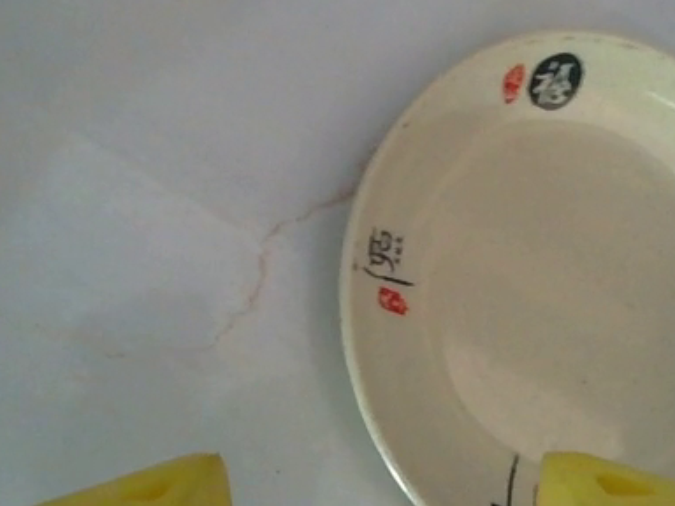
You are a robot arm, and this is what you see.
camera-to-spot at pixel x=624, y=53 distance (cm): 19.2
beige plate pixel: x=582, y=287
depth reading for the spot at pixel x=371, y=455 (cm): 17.9
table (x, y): x=74, y=162
